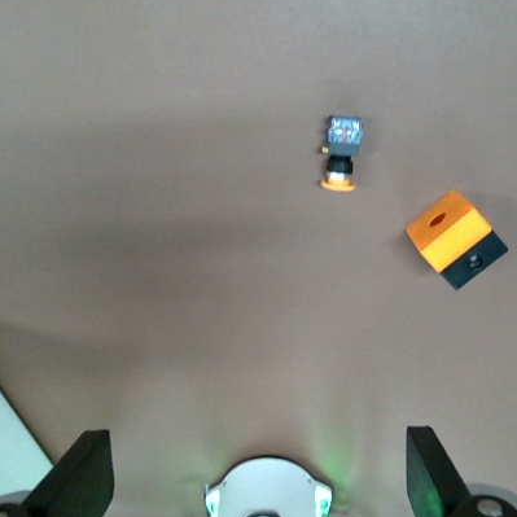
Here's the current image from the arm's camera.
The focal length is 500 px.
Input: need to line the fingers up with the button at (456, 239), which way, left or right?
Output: right
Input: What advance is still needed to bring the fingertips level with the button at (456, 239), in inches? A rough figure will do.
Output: roughly 14 in
